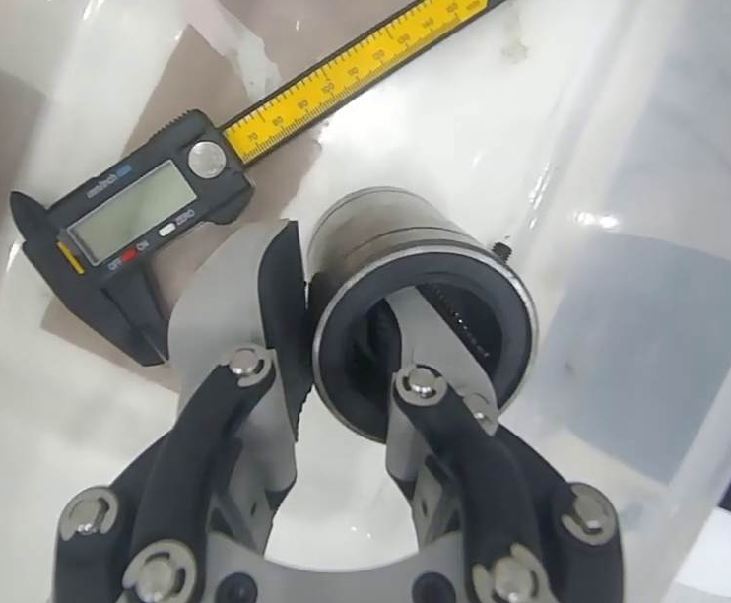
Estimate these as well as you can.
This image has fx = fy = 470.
(1) Which is at a greater distance from the camera, the short silver metal cylinder bearing at (404, 251) or the black-and-yellow digital caliper at (344, 77)?
Solution: black-and-yellow digital caliper
(2) What's the camera's distance to the point at (149, 485)? (in inches) Number only.
Solution: 2.9
(3) Please tell me the depth of the point at (698, 471) as seen from the camera. (in inches) Number only.
Solution: 3.8
(4) Figure out whether the point at (130, 29) or the point at (565, 357) is nearer the camera.
Solution: point at (130, 29)
(5) Of the point at (597, 580) and the point at (329, 567), which is a longer way from the camera?
Solution: point at (329, 567)
